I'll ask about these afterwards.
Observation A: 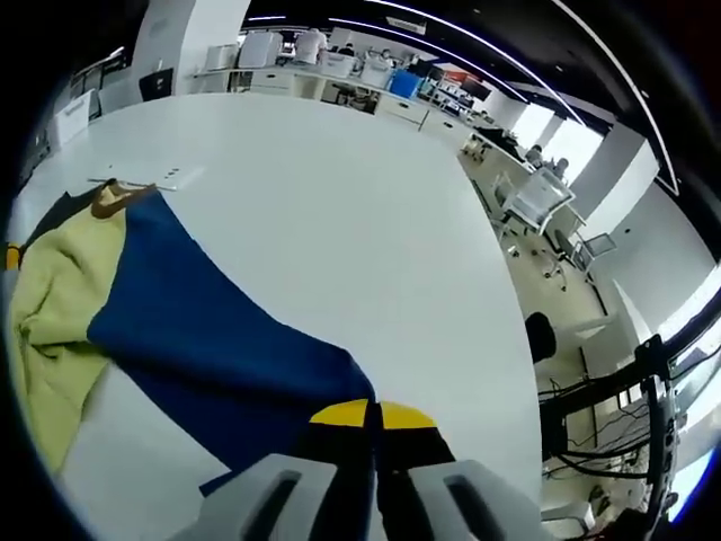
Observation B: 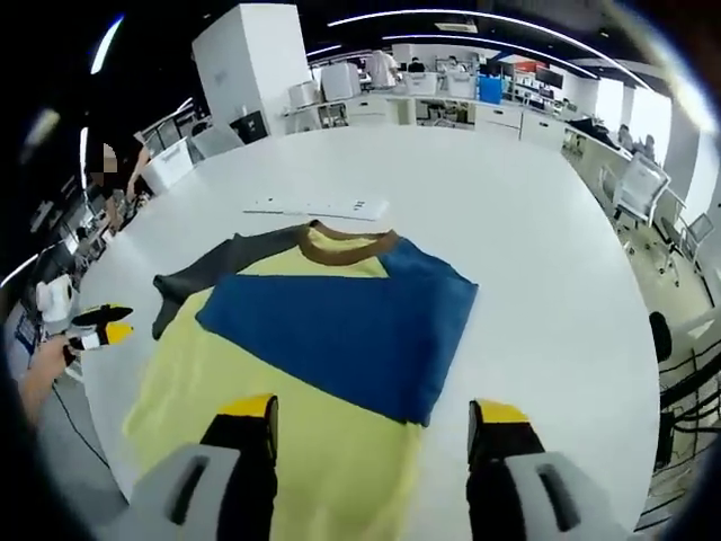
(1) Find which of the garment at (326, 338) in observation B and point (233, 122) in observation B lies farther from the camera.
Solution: My answer is point (233, 122) in observation B.
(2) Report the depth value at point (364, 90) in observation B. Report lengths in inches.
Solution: 76.5 inches, roughly.
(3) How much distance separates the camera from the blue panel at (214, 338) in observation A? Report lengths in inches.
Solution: About 5.1 inches.
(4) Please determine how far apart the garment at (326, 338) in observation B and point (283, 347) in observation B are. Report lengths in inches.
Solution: 1.8 inches or so.
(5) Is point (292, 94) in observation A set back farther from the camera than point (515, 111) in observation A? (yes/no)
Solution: no
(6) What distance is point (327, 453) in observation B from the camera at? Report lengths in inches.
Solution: 6.1 inches or so.
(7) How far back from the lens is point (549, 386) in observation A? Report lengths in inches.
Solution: Depth: 47.7 inches.
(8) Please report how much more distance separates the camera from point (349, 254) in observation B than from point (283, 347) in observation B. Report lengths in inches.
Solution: That's about 2.6 inches.
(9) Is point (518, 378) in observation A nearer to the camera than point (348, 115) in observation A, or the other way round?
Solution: It's point (518, 378) in observation A.
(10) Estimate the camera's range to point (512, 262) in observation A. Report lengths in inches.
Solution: Somewhere near 73.6 inches.
